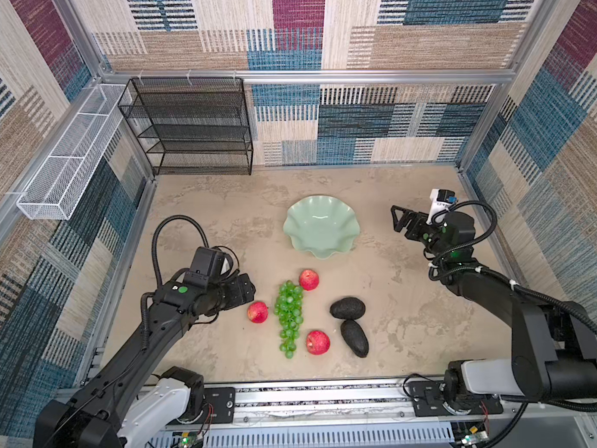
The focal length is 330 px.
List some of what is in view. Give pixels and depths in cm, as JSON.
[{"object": "black wire shelf rack", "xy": [184, 126], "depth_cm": 112.9}, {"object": "green fake grape bunch", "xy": [289, 306], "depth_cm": 85.1}]
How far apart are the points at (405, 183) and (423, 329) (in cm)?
52.3
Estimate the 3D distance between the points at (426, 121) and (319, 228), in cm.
52.8
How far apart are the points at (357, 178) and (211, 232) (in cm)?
55.3
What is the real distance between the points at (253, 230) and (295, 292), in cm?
27.0
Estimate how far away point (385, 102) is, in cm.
107.8
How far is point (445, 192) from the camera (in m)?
0.782
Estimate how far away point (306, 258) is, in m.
0.947
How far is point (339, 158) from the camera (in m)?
1.258
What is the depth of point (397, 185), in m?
1.184
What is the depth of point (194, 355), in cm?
82.2
